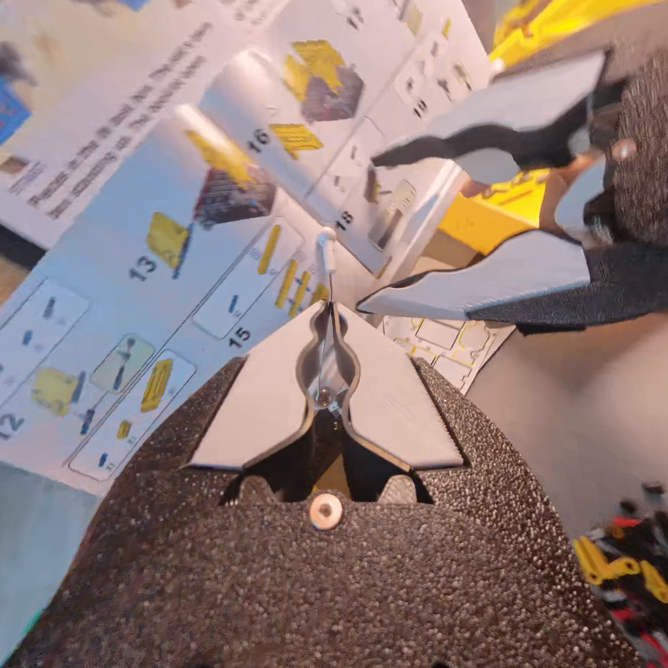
From the viewpoint of this shot, is the surface at <178, 127> under 80 mm away?
no
Distance from the surface at <59, 9> to the surface at <178, 127>? Answer in a sentence.
Taking depth into account, the surface at <178, 127> and the surface at <59, 9> are 63 mm apart.
Find the distance between the surface at <59, 9> and the camera. Answer in a sentence.
The distance between the lens and the surface at <59, 9> is 117 mm.
Tell me which of the surface at <593, 196> and the surface at <191, 93> is more distant from the lens. Answer in a sentence.
Out of the surface at <593, 196> and the surface at <191, 93>, the one further from the camera is the surface at <191, 93>.
